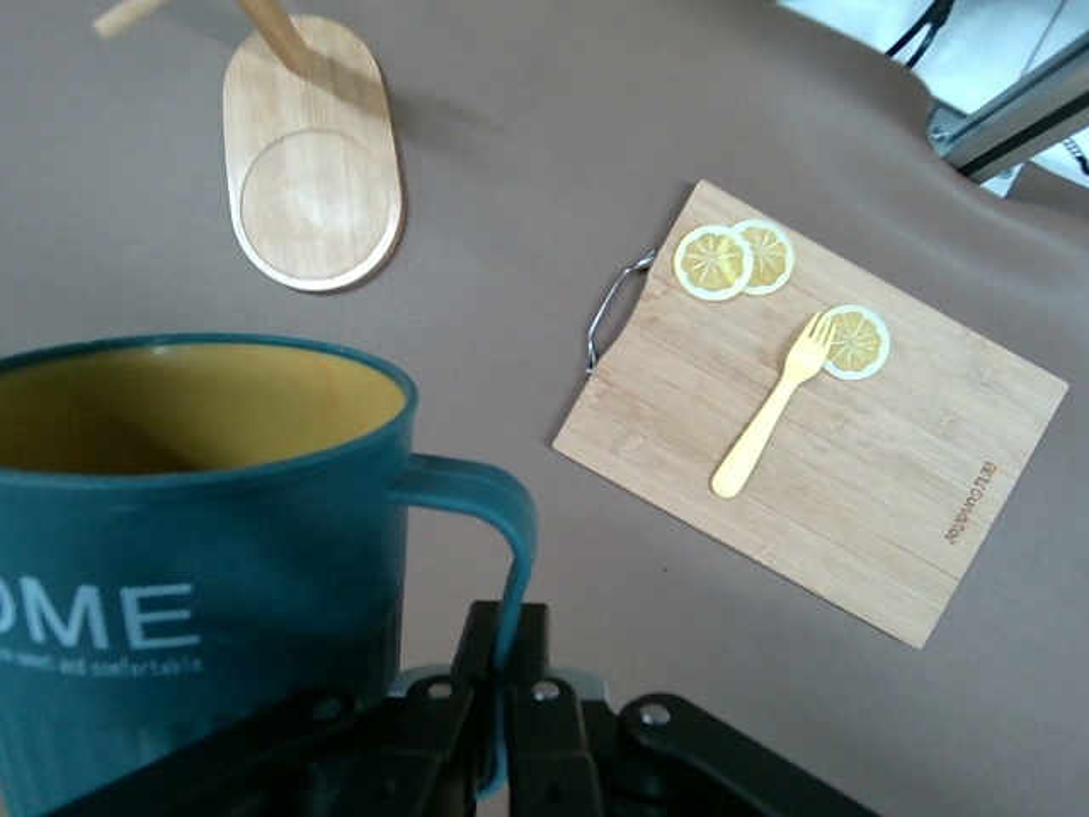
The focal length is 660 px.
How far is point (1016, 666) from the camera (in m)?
0.52
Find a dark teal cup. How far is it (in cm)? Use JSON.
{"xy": [210, 489], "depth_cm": 8.7}
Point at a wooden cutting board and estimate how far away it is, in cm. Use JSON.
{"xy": [882, 480], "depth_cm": 50.8}
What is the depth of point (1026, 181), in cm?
51.1
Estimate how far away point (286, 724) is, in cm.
10.5
